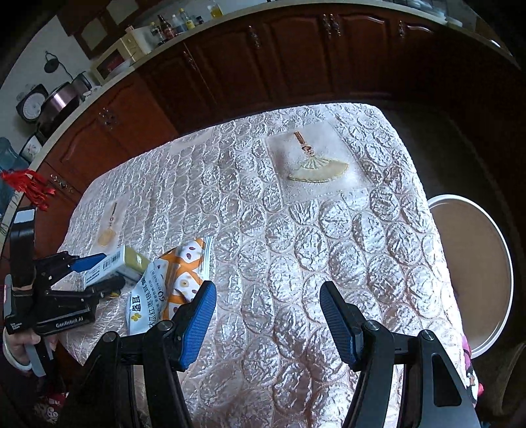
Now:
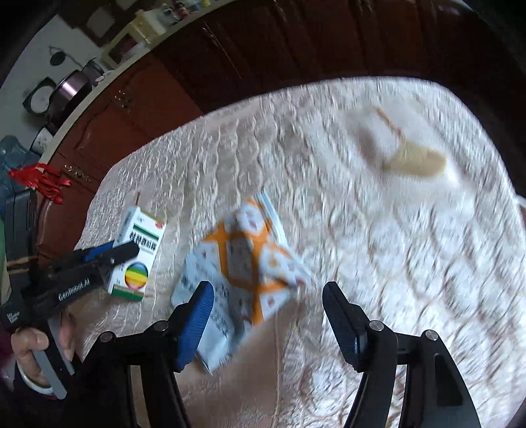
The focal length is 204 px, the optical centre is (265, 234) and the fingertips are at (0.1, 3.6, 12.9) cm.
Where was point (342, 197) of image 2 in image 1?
[252, 201]
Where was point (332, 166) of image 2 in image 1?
[251, 179]
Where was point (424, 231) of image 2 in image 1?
[313, 219]
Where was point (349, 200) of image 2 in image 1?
[257, 202]
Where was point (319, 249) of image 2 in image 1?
[231, 237]
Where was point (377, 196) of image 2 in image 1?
[278, 198]
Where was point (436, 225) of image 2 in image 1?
[324, 215]
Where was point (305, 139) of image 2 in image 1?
[235, 160]
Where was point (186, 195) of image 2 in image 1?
[151, 204]
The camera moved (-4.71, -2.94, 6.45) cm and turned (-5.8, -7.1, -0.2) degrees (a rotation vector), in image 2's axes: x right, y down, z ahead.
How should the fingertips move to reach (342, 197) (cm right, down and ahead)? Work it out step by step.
Match in image 1: (252, 201)
Lens distortion: small
Corrected for the turn = (252, 201) rotated by (5.8, 7.1, 0.2) degrees = (277, 179)
Disparity in x = 277 - 342 = -65 px
Pixels from centre = 277 - 265 = 12 px
Depth = (focal length · move right - pixels from centre · move ahead) / disparity = (204 · (-4.71) - 12 · 6.45) / (-65) = (-960.84 - 77.4) / (-65) = -1038.24 / (-65) = 16.0 cm
Right of the camera ≈ 6.4 cm
Down from the camera ≈ -3.1 cm
From the fingertips = (right, down, depth) - fingertips = (6.4, -3.1, 16.0) - (0.1, 3.6, 12.9) = (6.3, -6.7, 3.1) cm
Between the fingers? no
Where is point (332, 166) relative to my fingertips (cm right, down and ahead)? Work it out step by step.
Match in image 1: (251, 179)
Lens distortion: too large to triangulate
Estimated depth ≈ 16.4 cm
Right of the camera ≈ 5.9 cm
Down from the camera ≈ -5.9 cm
From the fingertips = (right, down, depth) - fingertips = (5.9, -5.9, 16.4) - (0.1, 3.6, 12.9) = (5.8, -9.5, 3.5) cm
Between the fingers? no
